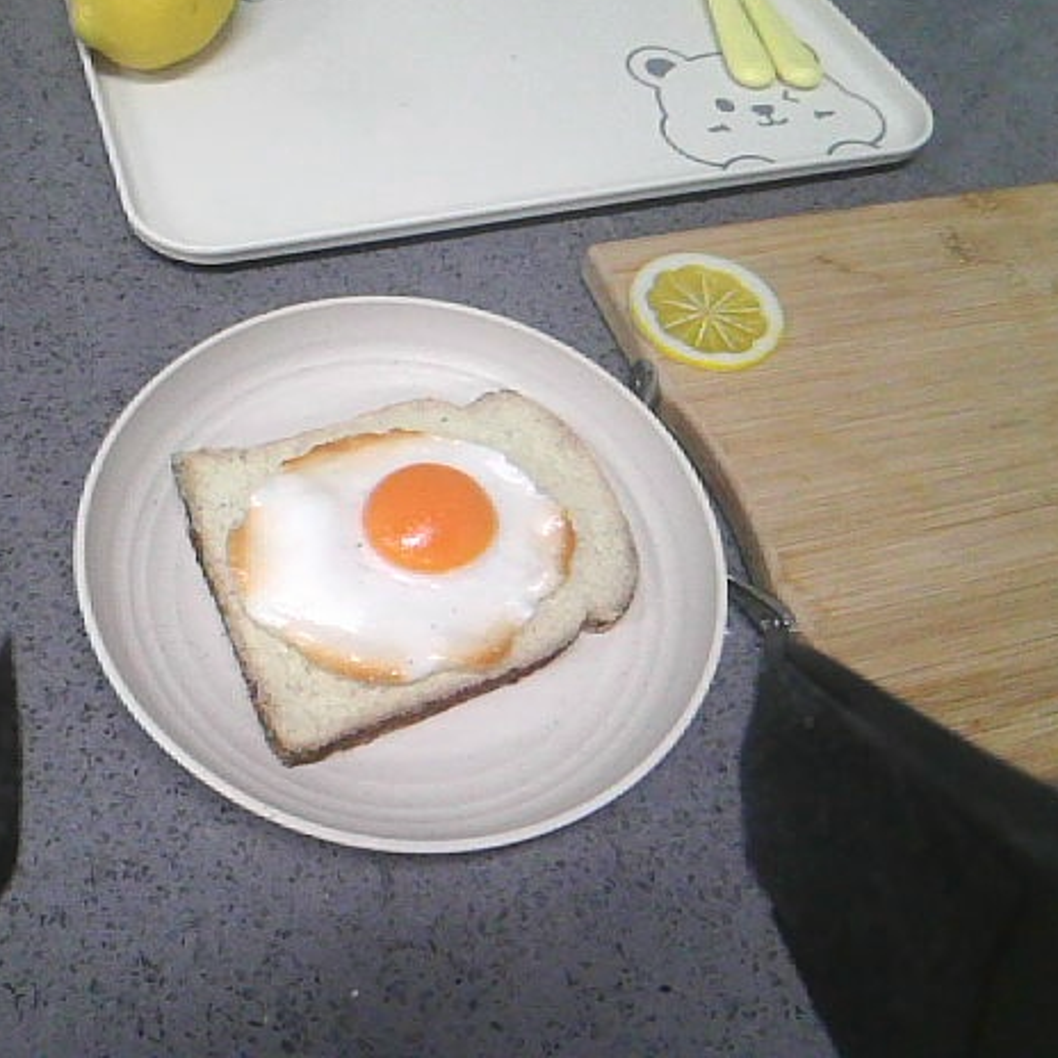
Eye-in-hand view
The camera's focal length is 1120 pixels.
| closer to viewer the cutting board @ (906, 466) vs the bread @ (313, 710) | bread |
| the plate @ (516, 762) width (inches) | 8 |
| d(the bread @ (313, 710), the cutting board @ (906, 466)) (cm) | 23 |
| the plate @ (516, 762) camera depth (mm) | 323 |
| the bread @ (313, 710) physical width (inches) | 5 |
